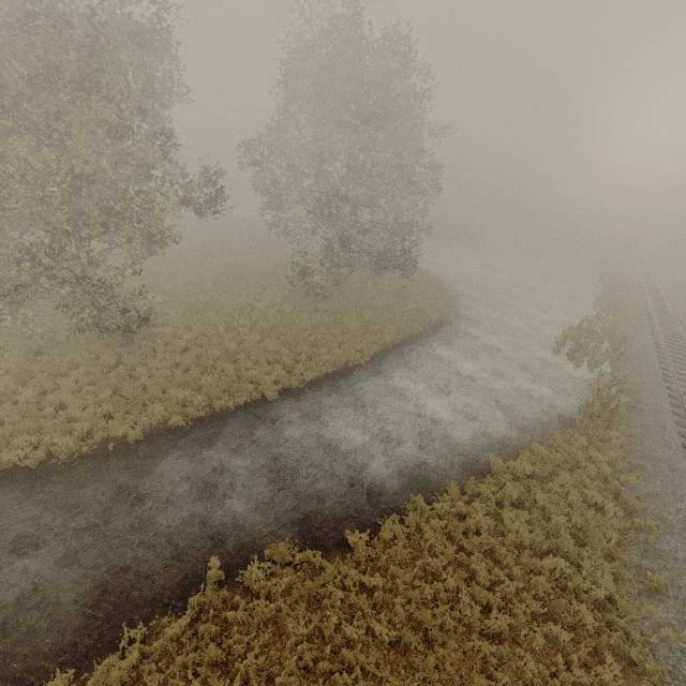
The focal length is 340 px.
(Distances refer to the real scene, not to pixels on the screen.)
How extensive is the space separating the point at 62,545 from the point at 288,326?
47.0 feet

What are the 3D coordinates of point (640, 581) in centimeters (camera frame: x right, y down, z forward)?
(799, 641, 922)

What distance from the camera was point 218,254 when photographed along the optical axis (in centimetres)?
3341

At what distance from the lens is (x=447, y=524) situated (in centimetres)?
1053

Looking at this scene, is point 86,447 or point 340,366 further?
point 340,366

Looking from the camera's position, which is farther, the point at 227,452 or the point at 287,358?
the point at 287,358

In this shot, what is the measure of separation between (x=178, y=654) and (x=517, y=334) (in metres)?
25.4

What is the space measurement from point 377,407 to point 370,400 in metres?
0.58

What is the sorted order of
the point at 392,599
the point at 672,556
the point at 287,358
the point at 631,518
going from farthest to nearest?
the point at 287,358, the point at 631,518, the point at 672,556, the point at 392,599

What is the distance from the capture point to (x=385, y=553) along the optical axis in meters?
9.48

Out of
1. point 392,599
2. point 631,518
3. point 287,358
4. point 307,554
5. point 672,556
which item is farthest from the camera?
point 287,358

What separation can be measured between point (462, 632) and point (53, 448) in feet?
42.8

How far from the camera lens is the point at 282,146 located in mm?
24703

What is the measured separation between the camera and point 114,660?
6641 millimetres

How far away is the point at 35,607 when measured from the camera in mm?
7656

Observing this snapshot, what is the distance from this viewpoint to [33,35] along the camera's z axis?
1105 cm

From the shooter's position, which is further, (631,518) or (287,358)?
(287,358)

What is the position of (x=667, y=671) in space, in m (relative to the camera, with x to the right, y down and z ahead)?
(6.79, 6.88, 7.18)

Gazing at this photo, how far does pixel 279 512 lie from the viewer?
408 inches

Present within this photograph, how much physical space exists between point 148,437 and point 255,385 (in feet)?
15.8

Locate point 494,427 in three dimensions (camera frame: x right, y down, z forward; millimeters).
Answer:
(6733, 3735, 15227)

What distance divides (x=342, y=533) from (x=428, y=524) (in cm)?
252

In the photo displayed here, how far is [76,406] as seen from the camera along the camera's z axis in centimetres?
1294
